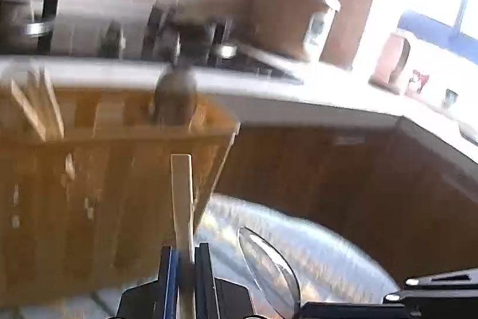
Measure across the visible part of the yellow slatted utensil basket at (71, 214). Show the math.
True size: about 15.8 cm
Opposite edges: (95, 88), (117, 285)
Apparent size = sqrt((117 - 95)^2 + (285 - 88)^2) = 198 px
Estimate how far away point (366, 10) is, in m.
1.22
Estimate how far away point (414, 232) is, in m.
0.87
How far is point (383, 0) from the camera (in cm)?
121.8
